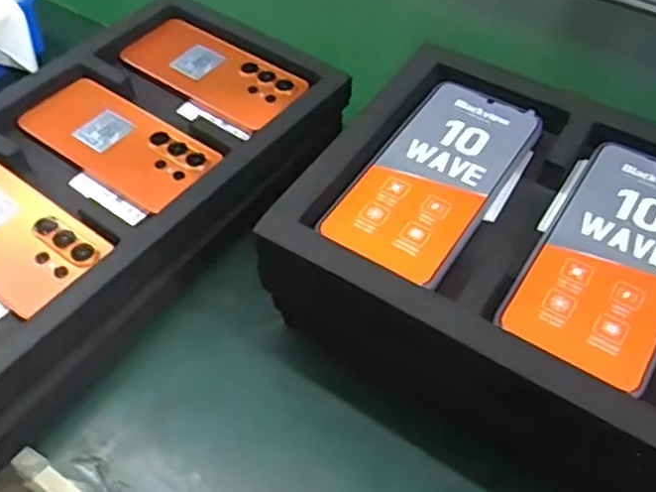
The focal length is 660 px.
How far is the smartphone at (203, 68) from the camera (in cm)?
59.5
